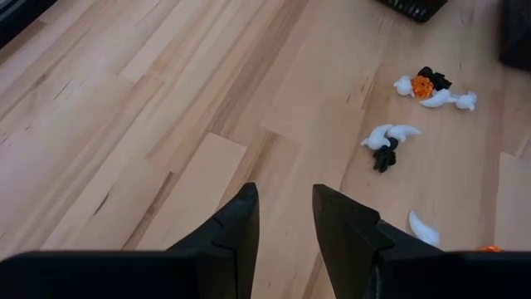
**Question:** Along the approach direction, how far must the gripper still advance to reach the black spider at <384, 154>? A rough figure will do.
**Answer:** 14 centimeters

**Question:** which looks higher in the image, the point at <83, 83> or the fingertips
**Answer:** the point at <83, 83>

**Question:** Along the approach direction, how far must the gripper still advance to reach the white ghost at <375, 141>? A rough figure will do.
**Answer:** 15 centimeters

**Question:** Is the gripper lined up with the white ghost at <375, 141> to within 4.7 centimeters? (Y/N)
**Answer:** N

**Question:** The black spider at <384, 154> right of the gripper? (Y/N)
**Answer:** Y

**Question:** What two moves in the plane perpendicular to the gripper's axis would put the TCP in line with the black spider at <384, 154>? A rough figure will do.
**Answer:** right by 10 centimeters; down by 3 centimeters

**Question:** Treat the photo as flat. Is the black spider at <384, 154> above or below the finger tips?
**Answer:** above

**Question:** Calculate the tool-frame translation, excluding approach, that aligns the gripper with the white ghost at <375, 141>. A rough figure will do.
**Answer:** right by 9 centimeters; down by 2 centimeters

